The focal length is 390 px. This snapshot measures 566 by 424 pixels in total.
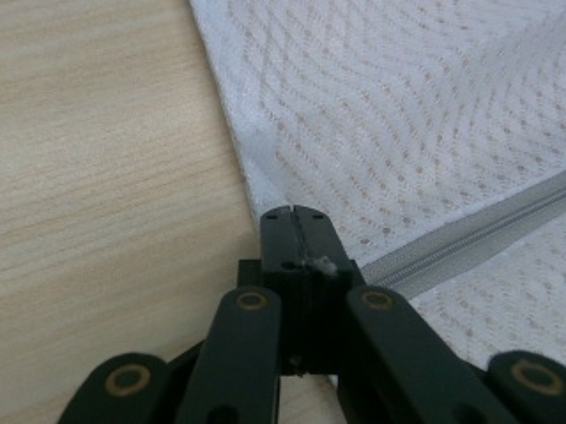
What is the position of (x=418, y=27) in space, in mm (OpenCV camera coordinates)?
(47, -65, 137)

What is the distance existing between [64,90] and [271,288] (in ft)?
0.260

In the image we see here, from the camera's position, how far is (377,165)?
12.5 centimetres

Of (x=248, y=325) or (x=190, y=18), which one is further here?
(x=190, y=18)

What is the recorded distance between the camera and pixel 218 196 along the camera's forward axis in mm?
109

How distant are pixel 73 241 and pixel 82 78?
0.045 m

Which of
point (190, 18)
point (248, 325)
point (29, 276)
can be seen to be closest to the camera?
point (248, 325)

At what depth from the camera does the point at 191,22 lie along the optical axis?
0.114m

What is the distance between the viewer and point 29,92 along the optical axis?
3.86 inches

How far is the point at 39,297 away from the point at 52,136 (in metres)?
0.042

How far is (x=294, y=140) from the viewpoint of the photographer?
0.117 m

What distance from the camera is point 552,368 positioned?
0.055 m

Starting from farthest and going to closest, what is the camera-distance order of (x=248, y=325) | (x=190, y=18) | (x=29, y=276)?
(x=190, y=18) > (x=29, y=276) > (x=248, y=325)

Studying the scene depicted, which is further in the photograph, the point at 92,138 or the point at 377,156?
the point at 377,156

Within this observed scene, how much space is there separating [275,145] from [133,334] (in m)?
0.066

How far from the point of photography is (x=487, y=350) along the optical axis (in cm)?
13.0

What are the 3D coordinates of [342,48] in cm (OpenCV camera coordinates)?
(1.9, -5.4, 12.7)

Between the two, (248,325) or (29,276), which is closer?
(248,325)

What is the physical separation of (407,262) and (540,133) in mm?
83

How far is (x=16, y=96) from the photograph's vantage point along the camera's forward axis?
0.318 ft

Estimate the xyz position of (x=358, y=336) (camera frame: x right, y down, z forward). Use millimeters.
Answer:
(12, 20, 62)

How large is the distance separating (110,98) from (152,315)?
0.200 feet

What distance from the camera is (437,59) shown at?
0.136 metres
